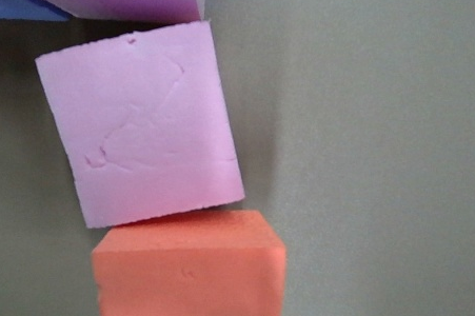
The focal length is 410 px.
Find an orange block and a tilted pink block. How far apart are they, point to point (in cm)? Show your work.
Orange block: pixel (189, 304), depth ≈ 12.4 cm
Tilted pink block: pixel (143, 136), depth ≈ 14.0 cm
Gap in the image plane ≈ 5.6 cm
Depth gap = 14.0 - 12.4 = 1.6 cm
Straight-line distance = √(gap in the image plane² + depth gap²) = √(5.6² + 1.6²) = 5.8 cm
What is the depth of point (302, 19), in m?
0.19
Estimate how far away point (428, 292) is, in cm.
21.8
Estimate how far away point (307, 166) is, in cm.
20.2
